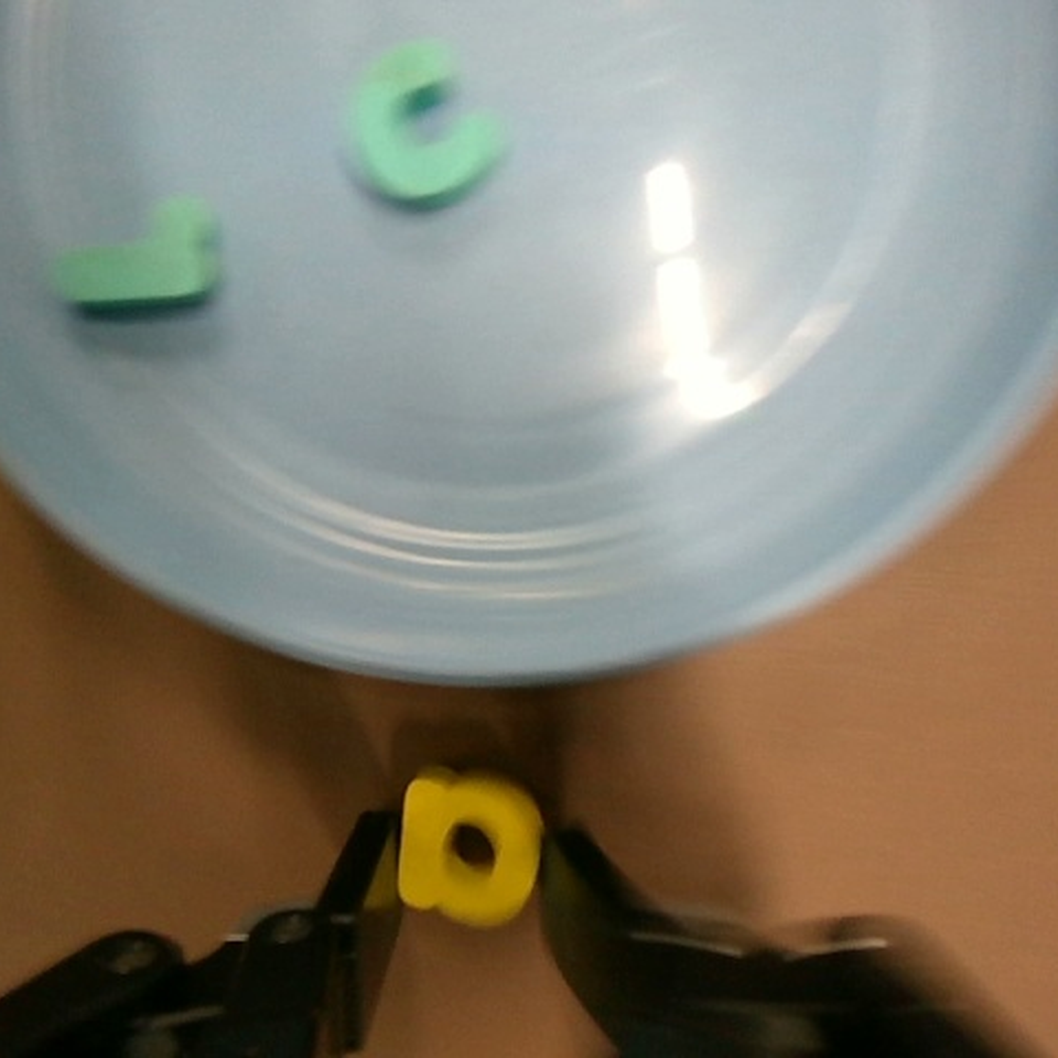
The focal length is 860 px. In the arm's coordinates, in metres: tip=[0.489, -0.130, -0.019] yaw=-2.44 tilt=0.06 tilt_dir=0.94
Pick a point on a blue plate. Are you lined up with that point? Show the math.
Blue plate: pixel (578, 413)
Spot straight below the gripper: (475, 861)
Offset right in the picture ≈ 0.021 m
Offset up in the picture ≈ 0.085 m
Picture right, in the arm's axes = (cos(yaw), sin(yaw)) = (cos(-2.44), sin(-2.44)) = (-0.764, -0.645)
Picture up, in the arm's axes = (-sin(yaw), cos(yaw)) = (0.645, -0.764)
Move = offset right * picture right + offset up * picture up = 0.021 * (-0.764, -0.645) + 0.085 * (0.645, -0.764) = (0.039, -0.078) m
Goal = tip + move = (0.489, -0.130) + (0.039, -0.078) = (0.528, -0.208) m
Distance to move = sqrt(0.039^2 + (-0.078)^2) = 0.087 m
Lined up (within 0.02 m)? 0.087 >= 0.02, so no
